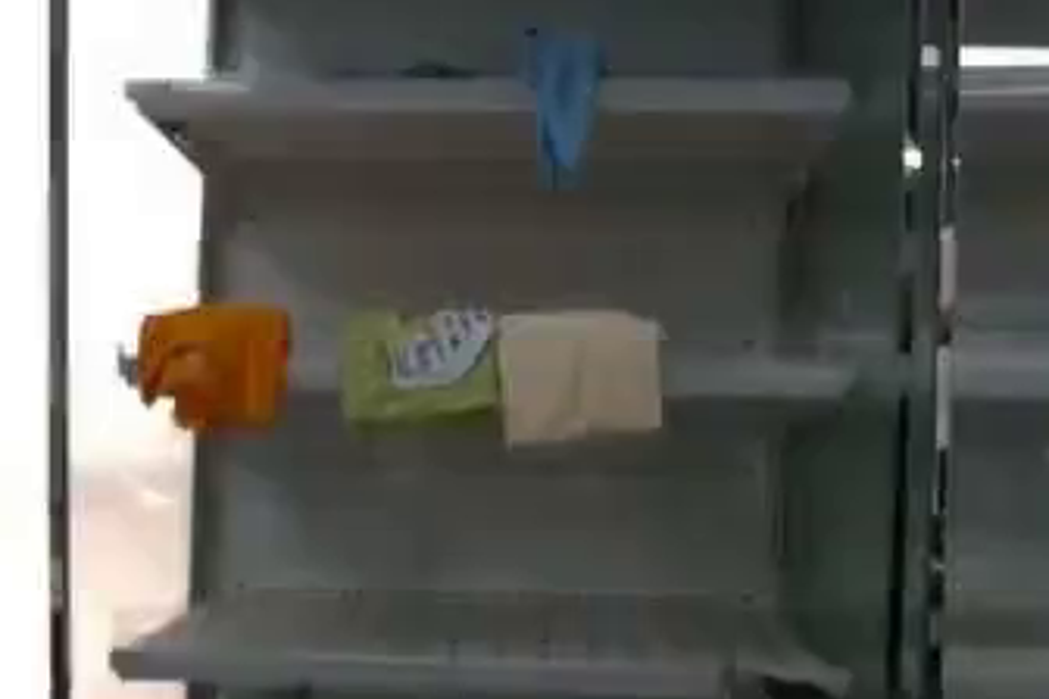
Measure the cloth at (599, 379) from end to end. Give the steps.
Physical size ≈ 18.8 cm
Edge pixels: (501, 379), (660, 379)
Apparent size = 660 - 501 = 159 px
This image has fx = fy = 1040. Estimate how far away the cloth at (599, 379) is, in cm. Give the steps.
Depth = focal length * physical size / apparent size = 1040 * 18.8 / 159 = 123.0 cm
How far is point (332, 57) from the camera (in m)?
1.654
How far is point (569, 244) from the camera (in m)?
1.619
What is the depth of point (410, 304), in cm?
164.4
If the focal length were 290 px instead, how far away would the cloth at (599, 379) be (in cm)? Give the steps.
Depth = focal length * physical size / apparent size = 290 * 18.8 / 159 = 34.3 cm
